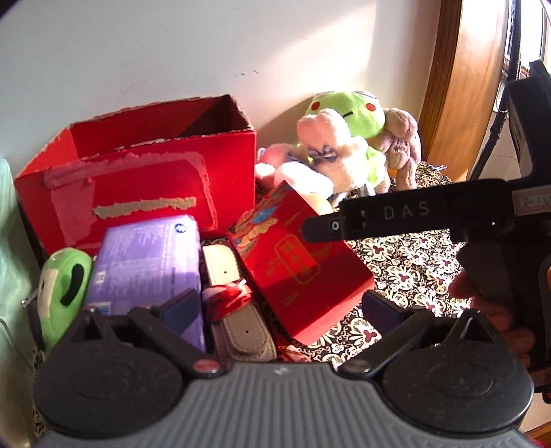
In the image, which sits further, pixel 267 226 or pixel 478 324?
pixel 267 226

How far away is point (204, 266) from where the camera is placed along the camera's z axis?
23.3 centimetres

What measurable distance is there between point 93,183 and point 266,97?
0.323m

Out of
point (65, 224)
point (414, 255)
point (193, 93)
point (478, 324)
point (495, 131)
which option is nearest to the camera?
point (478, 324)

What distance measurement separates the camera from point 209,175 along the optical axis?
251mm

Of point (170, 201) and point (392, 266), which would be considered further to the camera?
point (392, 266)

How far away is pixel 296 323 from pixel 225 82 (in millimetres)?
381

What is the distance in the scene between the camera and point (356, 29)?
1.217 ft

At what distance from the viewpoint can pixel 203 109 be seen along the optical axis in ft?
1.220

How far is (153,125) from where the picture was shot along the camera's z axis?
35.6 centimetres

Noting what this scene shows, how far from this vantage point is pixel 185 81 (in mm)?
346

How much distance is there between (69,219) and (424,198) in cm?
33.3

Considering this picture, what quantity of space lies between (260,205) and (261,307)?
3.90 inches

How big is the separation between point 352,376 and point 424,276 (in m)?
0.276

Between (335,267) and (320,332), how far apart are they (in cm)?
6.2

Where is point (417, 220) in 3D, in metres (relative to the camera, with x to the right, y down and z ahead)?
(0.067, -0.004, 0.118)

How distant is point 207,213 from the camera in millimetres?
280

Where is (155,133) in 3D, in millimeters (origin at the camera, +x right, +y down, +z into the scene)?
(-211, -156, 365)

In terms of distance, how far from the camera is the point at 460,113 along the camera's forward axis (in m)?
0.510

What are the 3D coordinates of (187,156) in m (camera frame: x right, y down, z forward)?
(-0.093, -0.069, 0.231)

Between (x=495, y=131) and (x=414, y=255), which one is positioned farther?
(x=495, y=131)

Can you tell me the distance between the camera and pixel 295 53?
0.377 metres

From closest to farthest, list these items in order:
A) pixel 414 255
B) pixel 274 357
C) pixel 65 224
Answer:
pixel 274 357
pixel 65 224
pixel 414 255
